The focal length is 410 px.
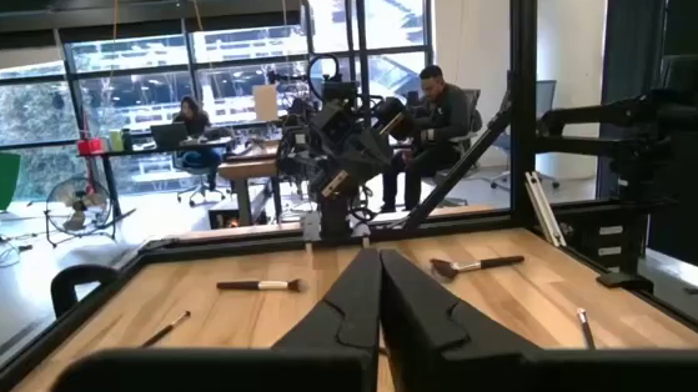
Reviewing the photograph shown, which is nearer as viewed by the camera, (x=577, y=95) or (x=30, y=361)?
(x=30, y=361)

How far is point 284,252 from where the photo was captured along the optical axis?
0.763 m

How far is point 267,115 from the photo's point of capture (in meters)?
2.846

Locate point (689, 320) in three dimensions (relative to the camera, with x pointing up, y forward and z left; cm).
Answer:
(-13.9, 45.1, -38.0)

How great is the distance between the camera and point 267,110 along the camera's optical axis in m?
2.842

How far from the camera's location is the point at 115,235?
360.9 centimetres

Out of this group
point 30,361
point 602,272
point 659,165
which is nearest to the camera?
point 30,361

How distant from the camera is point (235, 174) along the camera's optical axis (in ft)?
6.436

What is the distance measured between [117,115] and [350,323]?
5054 mm

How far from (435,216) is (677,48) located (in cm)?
227.5

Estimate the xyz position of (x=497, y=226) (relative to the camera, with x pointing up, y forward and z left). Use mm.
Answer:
(-60, 793, -290)

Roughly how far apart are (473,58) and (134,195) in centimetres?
370.9

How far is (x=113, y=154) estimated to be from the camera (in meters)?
3.804

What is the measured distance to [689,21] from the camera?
2126mm

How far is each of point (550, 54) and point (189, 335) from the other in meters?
4.165

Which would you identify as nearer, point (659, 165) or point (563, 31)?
point (659, 165)

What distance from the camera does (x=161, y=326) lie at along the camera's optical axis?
1.741ft

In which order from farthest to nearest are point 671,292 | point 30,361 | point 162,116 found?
point 162,116 → point 671,292 → point 30,361

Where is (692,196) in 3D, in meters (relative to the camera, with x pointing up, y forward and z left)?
(-0.003, 2.228, -1.889)

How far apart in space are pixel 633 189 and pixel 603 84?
7.916 feet

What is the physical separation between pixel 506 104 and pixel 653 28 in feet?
7.591

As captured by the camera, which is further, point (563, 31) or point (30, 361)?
point (563, 31)

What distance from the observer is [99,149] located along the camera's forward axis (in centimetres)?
378.5
